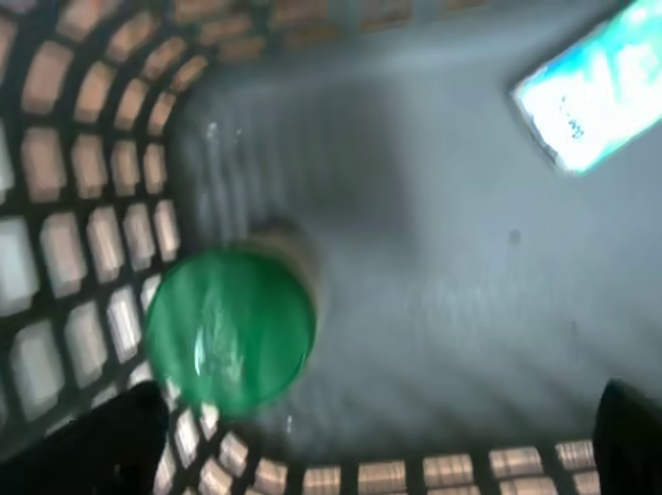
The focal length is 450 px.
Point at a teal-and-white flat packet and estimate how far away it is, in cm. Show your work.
Location: (615, 85)
Opposite edges: (581, 38), (647, 129)
Span in pixels = sqrt((647 - 581)**2 + (129 - 38)**2) = 112 px
True span ~ 5.3 cm
Depth = focal length * true span / span in pixels = 450 * 5.3 / 112 = 21.3 cm
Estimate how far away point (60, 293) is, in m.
0.162
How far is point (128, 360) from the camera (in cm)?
19.2
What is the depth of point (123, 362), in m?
0.190
